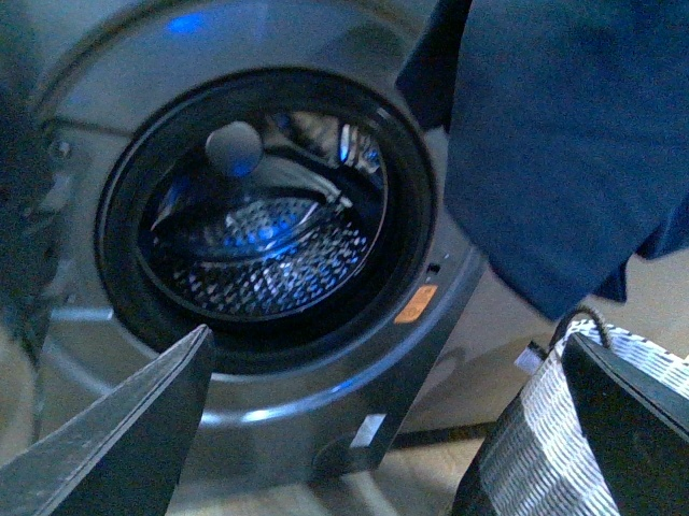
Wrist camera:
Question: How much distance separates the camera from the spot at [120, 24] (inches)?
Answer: 11.8 in

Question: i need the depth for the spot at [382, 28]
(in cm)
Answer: 36.7 cm

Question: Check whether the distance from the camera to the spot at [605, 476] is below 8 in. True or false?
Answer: true

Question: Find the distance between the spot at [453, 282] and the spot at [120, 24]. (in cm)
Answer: 46.2 cm

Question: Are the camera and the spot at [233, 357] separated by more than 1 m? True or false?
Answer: false

